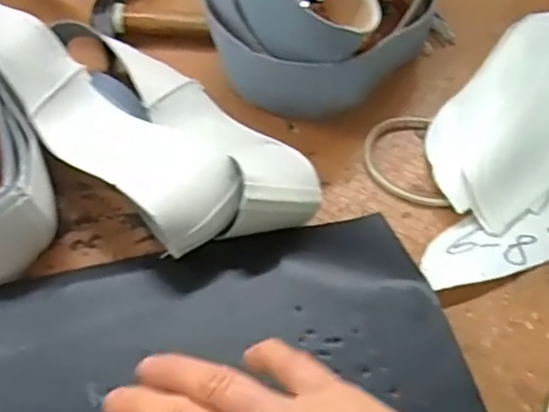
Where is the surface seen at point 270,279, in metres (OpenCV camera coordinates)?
(-0.003, 0.046, 0.407)

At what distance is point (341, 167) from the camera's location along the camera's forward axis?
0.478 meters

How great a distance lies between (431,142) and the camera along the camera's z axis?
479 mm

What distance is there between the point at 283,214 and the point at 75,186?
0.166 metres

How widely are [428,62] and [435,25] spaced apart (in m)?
0.032

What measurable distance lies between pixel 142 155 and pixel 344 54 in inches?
6.20

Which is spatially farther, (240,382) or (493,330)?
(493,330)

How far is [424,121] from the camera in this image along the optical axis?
1.638ft

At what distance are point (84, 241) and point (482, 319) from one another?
0.874ft

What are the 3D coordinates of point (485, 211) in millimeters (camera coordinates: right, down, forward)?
(142, 4, 440)

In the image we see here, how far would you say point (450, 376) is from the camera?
14.25 inches

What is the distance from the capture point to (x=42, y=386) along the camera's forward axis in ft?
1.185

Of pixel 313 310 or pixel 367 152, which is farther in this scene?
pixel 367 152

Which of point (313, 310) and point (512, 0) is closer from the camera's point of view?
point (313, 310)

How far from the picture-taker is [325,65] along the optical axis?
0.457m

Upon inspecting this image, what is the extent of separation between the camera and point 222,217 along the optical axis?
392 millimetres

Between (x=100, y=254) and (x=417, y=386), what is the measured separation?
0.730 ft

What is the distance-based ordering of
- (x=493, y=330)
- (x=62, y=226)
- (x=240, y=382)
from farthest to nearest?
(x=62, y=226) > (x=493, y=330) > (x=240, y=382)

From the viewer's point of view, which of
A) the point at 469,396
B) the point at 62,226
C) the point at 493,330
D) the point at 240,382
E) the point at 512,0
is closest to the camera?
the point at 240,382

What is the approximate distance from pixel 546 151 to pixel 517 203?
0.048 meters

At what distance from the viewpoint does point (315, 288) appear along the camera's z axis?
1.314 feet

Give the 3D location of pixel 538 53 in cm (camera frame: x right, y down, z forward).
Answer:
(20.3, -11.7, 50.4)

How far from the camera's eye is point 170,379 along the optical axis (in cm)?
27.1
